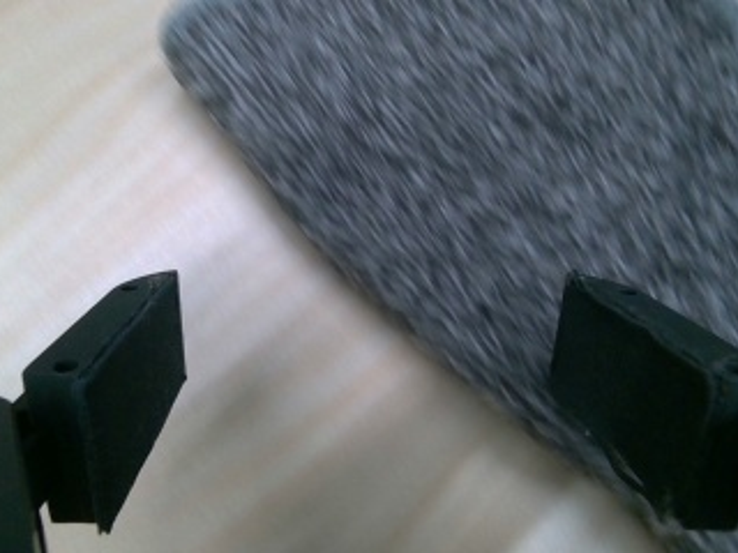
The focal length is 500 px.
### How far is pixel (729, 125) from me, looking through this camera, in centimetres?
14.1

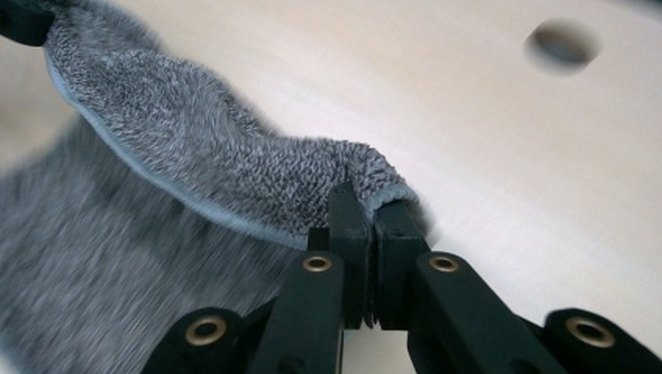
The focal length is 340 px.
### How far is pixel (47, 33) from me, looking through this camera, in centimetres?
19.2

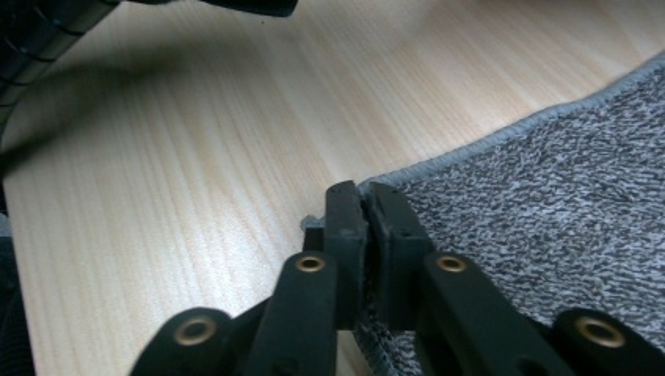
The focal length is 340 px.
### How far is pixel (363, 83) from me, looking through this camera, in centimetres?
13.9

